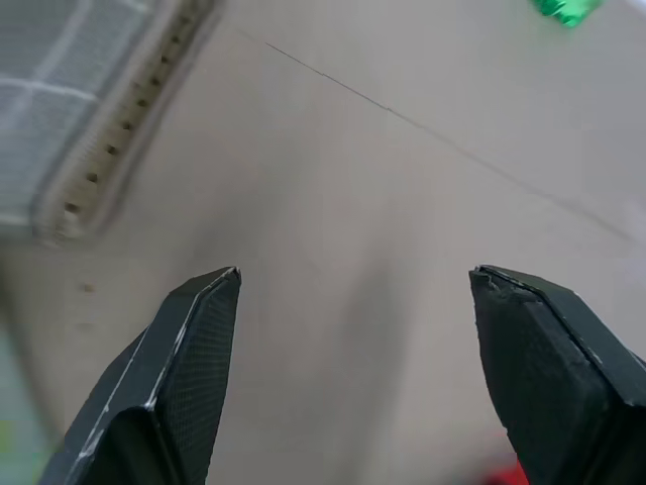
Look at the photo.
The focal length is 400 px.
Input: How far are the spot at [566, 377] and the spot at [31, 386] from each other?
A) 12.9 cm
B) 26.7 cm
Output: A
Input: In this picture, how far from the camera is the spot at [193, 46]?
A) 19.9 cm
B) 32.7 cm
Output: A
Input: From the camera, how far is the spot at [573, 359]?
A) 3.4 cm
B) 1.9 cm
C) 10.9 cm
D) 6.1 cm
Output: D
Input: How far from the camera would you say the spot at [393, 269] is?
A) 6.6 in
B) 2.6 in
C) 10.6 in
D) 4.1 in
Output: A
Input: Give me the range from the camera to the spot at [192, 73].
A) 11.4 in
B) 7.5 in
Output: B
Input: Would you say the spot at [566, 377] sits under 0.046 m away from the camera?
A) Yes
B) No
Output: B
